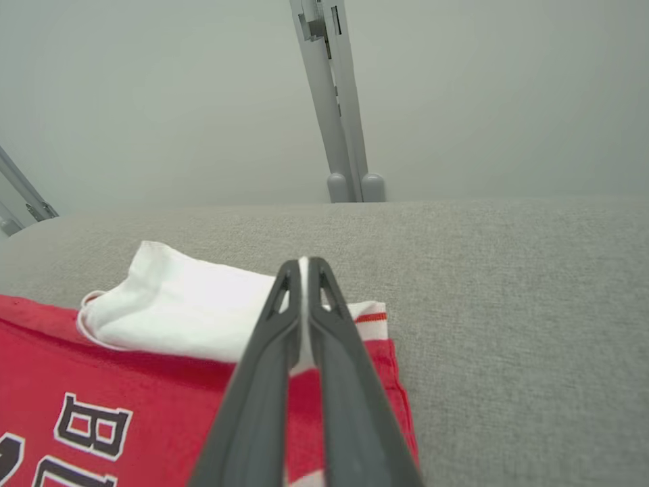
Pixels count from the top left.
Please report the distance between the lens and the spot at (316,42).
(a) 341 millimeters
(b) 501 millimeters
(c) 232 millimeters
Answer: b
what is distance of the spot at (417,244) to the camera
(a) 257 millimeters
(b) 148 millimeters
(c) 85 millimeters
Answer: a
depth check: the spot at (423,373) vs the spot at (571,266), which is farther
(a) the spot at (571,266)
(b) the spot at (423,373)
Answer: a
I want to know how far the spot at (180,391) is from the spot at (388,242).
(a) 254 millimeters
(b) 177 millimeters
Answer: b
depth of the spot at (202,379)
(a) 96 millimeters
(b) 185 millimeters
Answer: b
Give me the range from the camera to the spot at (388,242).
(a) 148 millimeters
(b) 265 millimeters
Answer: b
What's the spatial distance between the spot at (417,244) and the spot at (316,42)?
(a) 400 millimeters
(b) 839 millimeters
Answer: a
